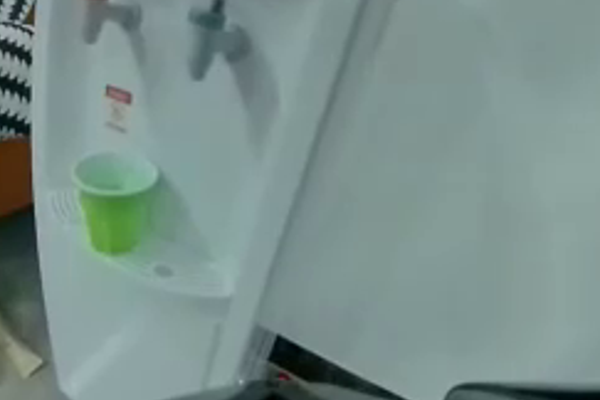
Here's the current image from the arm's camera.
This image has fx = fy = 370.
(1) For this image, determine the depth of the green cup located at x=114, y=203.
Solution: 29.0 centimeters or so.
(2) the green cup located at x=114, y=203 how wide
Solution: Roughly 5.8 centimeters.
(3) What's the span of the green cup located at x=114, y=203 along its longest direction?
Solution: I'd guess 9.7 centimeters.
